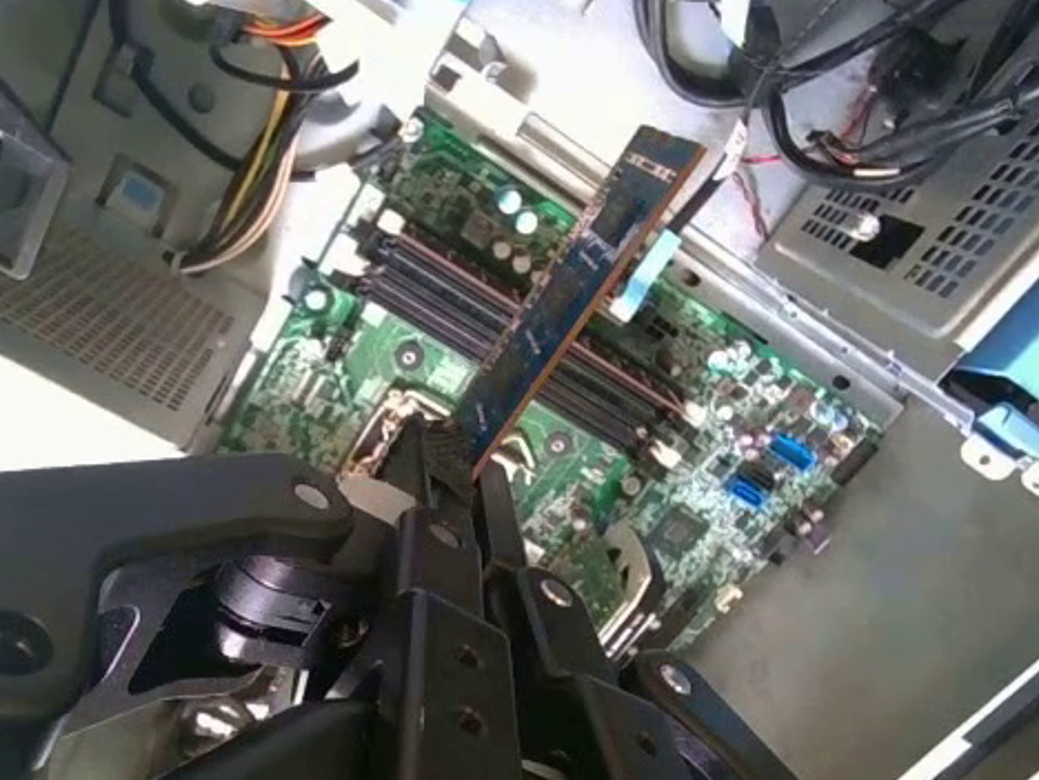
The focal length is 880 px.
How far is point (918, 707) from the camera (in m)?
0.303
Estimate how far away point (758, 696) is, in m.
0.377
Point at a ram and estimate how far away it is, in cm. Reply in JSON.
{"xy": [587, 285], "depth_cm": 14.5}
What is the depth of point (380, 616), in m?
0.104
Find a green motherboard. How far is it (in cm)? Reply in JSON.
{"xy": [713, 463], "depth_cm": 38.3}
